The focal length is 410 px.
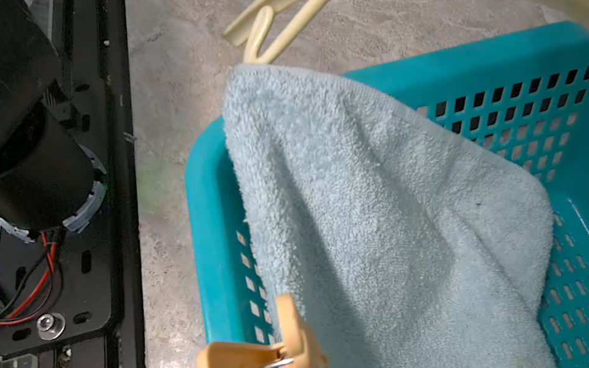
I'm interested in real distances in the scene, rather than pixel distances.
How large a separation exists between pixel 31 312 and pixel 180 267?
0.088 metres

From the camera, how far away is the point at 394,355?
0.180 meters

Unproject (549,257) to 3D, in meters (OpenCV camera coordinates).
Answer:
(0.153, 0.041, 0.231)

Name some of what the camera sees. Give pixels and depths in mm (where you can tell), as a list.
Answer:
- orange peg (259,362)
- pale-blue towel (408,267): 191 mm
- teal basket (203,241): 172 mm

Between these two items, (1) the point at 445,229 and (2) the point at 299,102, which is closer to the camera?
(2) the point at 299,102

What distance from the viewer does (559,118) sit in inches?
9.56

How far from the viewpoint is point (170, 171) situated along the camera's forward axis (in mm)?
318

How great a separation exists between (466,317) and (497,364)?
26mm

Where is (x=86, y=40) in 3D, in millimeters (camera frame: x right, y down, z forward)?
(-171, -107, 390)

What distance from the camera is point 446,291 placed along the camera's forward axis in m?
0.202

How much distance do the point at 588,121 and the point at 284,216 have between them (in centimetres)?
20.7

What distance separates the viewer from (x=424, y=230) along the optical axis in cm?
20.2

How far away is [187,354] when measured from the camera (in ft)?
0.804

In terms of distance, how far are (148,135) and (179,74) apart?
0.062 m

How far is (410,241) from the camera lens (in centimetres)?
19.3

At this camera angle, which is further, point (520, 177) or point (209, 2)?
point (209, 2)

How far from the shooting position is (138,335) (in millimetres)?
256

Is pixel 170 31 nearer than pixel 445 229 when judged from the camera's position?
No
